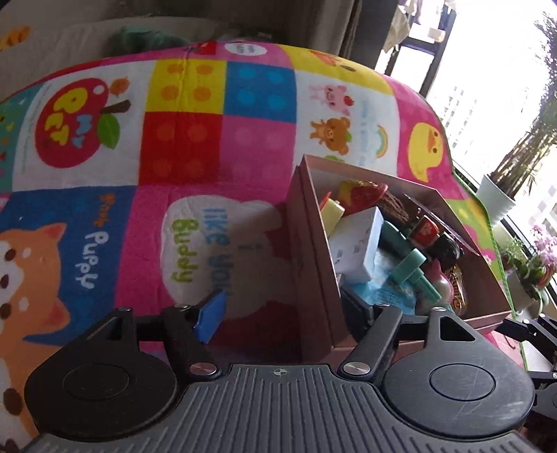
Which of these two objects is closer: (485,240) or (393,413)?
(393,413)

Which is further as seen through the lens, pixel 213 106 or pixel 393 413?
pixel 213 106

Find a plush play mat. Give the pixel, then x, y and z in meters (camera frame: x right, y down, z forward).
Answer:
(216, 132), at (-0.078, -0.118, 0.297)

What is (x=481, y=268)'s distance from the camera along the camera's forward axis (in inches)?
8.00

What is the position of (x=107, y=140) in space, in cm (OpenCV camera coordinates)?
(-20.6, -10.6, 24.8)

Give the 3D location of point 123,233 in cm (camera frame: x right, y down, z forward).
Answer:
(-14.7, 0.3, 21.3)

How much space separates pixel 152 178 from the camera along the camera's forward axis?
10.87 inches

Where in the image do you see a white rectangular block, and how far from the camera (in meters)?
(359, 240), 0.191 meters

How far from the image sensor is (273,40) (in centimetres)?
74.2

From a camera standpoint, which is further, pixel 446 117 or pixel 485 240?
pixel 446 117

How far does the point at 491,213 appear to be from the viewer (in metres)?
1.259

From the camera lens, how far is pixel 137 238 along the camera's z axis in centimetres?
21.4

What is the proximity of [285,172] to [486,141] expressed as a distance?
7.397 feet

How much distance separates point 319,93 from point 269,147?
0.391 feet

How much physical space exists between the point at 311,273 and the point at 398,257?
0.310ft

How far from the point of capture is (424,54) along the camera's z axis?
1.913 meters

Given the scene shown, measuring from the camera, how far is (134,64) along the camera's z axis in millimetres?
261

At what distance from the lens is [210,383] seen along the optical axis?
5.5cm

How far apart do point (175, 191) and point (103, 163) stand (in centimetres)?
10.1
